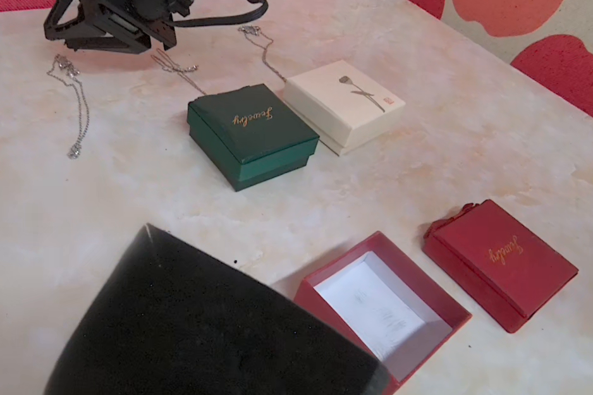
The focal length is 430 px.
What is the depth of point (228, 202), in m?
0.350
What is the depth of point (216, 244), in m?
0.319
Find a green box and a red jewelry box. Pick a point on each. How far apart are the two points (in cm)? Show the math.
Green box: pixel (247, 129), depth ~ 35.7 cm
Red jewelry box: pixel (500, 261), depth ~ 32.6 cm
Gap in the image plane ~ 21.9 cm
Depth gap = 35.7 - 32.6 = 3.1 cm
Distance = sqrt(gap in the image plane**2 + depth gap**2) = sqrt(21.9**2 + 3.1**2) = 22.1 cm
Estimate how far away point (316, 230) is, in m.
0.345
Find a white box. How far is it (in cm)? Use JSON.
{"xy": [340, 101], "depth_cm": 40.9}
